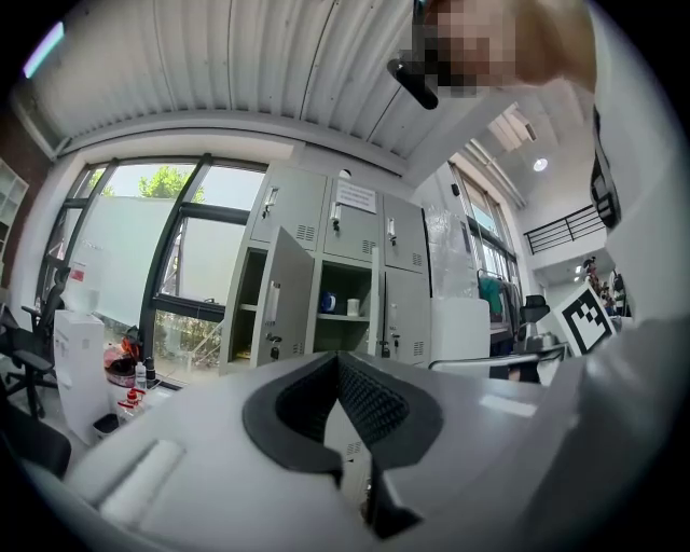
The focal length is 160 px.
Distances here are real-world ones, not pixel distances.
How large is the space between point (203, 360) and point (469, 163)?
6.071m

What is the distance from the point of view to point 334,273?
773mm

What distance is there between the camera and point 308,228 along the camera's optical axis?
0.647 metres

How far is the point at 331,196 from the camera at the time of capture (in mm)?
722

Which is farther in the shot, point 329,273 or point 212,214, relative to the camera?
point 212,214

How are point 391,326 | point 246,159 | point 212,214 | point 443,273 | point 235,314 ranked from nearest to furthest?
1. point 235,314
2. point 391,326
3. point 443,273
4. point 212,214
5. point 246,159

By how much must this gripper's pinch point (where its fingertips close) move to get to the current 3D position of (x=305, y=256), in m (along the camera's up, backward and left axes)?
(0.115, -0.445, 0.137)

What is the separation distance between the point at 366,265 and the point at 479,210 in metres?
4.346

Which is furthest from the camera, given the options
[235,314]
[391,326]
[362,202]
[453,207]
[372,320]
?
[453,207]

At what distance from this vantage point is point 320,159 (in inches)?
53.58

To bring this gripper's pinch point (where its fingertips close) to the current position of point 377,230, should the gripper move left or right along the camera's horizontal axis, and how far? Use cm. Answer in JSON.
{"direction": "right", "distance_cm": 16.2}

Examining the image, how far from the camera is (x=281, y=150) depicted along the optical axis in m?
1.298

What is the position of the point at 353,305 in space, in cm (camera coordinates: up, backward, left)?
(-14.1, -70.3, -4.5)

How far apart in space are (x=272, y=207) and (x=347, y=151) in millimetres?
1317

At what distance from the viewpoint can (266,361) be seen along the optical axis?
13.04 inches

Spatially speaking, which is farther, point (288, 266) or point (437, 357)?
point (437, 357)

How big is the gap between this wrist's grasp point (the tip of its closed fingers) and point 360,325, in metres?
0.682

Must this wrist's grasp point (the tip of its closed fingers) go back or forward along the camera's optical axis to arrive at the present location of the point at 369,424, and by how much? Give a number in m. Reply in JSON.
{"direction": "back", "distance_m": 0.044}

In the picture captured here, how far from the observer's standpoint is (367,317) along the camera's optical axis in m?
0.650

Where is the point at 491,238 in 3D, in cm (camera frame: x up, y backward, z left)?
(80.4, -294.0, -341.4)

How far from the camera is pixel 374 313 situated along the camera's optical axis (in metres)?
0.424

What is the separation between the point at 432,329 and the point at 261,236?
3.011ft

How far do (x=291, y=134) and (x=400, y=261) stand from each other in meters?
1.541

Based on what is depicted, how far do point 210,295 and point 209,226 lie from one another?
62.9cm

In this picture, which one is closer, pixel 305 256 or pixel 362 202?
pixel 305 256

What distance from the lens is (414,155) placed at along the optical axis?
1.493 m

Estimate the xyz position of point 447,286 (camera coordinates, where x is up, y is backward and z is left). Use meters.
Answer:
(-0.077, -0.882, -0.635)
